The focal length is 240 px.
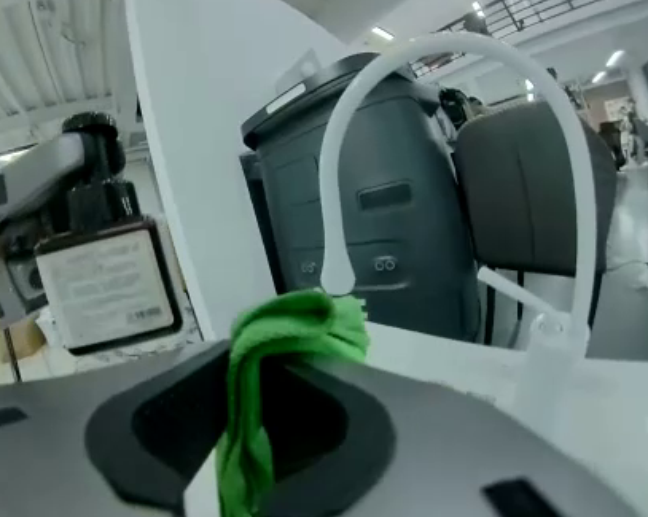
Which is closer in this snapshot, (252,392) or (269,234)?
(252,392)

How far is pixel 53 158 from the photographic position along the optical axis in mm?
66

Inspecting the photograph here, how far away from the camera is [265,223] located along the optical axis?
2.825 ft

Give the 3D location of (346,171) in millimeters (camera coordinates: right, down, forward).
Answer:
(61, -211, 578)

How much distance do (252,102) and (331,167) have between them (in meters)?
1.995

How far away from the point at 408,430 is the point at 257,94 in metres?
2.235

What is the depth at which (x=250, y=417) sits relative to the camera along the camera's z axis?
9.3cm

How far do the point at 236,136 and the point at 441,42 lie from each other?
0.694 m

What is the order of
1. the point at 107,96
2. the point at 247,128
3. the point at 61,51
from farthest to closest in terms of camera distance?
1. the point at 107,96
2. the point at 61,51
3. the point at 247,128

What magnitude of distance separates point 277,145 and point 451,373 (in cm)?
66.4

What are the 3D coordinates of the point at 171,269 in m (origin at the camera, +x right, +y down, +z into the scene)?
(-0.080, 0.008, 0.111)

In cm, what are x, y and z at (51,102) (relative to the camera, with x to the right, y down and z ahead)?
(-272.5, -161.8, 111.7)

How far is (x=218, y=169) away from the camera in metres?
0.635

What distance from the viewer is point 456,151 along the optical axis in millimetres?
610

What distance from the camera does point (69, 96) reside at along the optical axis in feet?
4.002

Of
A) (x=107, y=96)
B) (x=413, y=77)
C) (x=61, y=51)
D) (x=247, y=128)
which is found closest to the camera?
(x=413, y=77)

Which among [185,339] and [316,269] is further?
[185,339]

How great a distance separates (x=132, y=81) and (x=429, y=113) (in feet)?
8.305

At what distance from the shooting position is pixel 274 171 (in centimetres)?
69.5

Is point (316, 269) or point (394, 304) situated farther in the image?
point (316, 269)

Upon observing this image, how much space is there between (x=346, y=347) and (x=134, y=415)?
80mm

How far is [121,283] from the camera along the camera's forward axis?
9.0cm

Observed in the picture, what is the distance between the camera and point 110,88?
145.3cm
